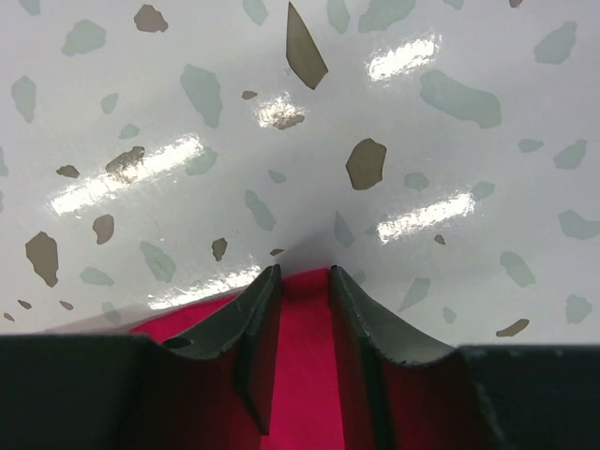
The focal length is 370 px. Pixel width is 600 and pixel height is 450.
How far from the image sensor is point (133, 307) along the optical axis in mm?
162

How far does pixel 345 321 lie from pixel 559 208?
0.103 metres

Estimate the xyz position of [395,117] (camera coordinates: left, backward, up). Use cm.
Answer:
(-3.1, -13.0, 4.0)

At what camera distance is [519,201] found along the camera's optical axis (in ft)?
0.453

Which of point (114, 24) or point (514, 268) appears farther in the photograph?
point (514, 268)

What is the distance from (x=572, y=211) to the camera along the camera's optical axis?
5.45 inches

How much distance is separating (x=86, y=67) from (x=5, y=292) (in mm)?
107

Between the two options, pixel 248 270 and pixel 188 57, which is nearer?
pixel 188 57

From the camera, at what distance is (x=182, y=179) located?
14.1 centimetres

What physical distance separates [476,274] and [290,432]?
0.119 meters

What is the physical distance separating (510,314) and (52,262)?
0.196 meters

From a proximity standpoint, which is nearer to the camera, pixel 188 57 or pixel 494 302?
pixel 188 57

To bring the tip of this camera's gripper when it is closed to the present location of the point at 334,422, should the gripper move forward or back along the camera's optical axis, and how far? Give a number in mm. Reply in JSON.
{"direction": "forward", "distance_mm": 30}

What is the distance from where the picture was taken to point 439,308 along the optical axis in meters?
0.155

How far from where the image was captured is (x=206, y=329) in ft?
0.271

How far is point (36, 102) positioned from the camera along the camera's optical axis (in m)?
0.134

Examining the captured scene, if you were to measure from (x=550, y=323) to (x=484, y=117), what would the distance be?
9.3 cm

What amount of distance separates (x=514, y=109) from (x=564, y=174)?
0.105 feet

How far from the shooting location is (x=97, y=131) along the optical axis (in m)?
0.137

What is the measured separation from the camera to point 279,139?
13.5cm

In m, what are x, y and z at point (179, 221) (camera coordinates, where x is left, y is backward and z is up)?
(0.051, -0.147, 0.004)

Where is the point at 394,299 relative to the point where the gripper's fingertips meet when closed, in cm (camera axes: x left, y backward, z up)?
(-3.8, -0.5, -1.1)

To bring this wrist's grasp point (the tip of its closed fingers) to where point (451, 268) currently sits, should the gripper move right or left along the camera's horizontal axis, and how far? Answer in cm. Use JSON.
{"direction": "right", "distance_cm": 6.0}

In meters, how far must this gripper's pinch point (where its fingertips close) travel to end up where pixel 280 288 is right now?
0.013

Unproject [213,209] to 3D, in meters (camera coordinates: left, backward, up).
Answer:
(0.037, -0.145, 0.008)
